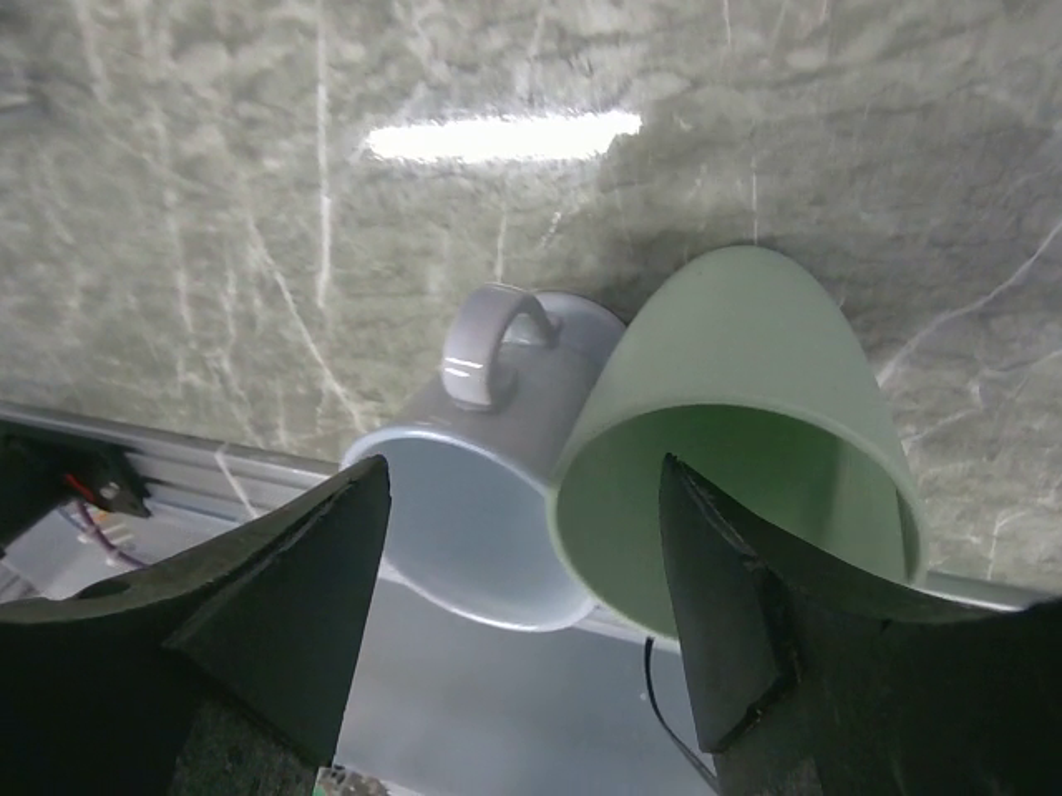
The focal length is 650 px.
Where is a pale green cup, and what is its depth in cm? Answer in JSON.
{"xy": [739, 373], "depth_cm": 12.3}
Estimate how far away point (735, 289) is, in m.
0.166
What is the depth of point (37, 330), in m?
0.401
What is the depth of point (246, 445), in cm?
39.2
